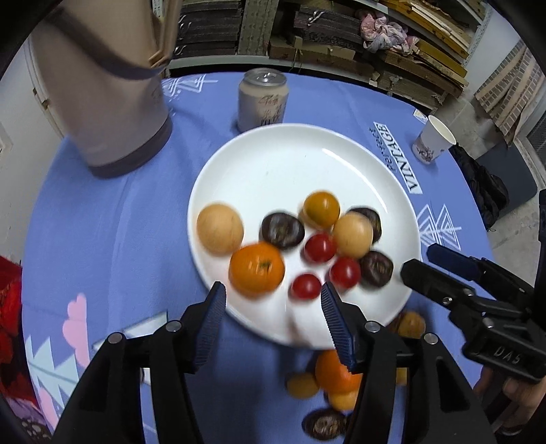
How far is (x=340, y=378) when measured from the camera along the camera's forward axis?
0.428 feet

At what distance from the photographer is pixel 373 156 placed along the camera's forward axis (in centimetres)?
25.2

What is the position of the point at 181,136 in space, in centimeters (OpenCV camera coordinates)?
(-13.8, -14.2, 26.8)

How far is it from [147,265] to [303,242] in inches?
6.62

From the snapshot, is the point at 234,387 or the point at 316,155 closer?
the point at 234,387

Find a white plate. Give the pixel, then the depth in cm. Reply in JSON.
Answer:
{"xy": [290, 164], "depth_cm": 25.8}

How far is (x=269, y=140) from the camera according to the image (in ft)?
0.81

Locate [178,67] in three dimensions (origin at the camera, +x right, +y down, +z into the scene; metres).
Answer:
(-0.532, -0.918, 0.804)

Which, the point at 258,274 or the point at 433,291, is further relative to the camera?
the point at 258,274

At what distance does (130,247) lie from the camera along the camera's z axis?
194mm

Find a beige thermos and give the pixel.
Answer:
(113,85)

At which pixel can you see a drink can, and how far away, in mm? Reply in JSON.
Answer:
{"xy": [263, 99], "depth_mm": 215}

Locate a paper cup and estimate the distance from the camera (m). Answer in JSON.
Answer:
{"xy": [433, 140], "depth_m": 0.277}

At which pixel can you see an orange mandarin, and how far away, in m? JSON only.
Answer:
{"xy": [257, 268], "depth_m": 0.160}

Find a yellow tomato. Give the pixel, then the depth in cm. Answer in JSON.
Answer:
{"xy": [321, 208], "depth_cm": 19.9}

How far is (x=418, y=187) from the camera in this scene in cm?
29.6

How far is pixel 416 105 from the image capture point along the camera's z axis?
3.356 ft

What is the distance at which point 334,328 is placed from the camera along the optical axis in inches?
3.61

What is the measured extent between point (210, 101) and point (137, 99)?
0.520ft

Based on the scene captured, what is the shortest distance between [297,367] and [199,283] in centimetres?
12.6

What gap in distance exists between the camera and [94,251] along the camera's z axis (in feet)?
0.60

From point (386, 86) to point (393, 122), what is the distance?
946mm

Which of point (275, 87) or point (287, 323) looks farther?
point (275, 87)
